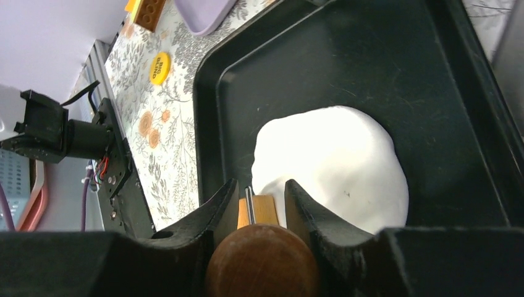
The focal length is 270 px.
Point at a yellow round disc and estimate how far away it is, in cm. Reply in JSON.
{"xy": [160, 65], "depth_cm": 39.8}
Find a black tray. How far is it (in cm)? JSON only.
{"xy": [380, 57], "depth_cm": 19.8}
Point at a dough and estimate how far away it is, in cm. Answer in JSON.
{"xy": [324, 146], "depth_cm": 20.4}
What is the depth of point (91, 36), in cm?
62.1
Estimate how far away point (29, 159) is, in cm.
71.5
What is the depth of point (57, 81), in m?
0.66
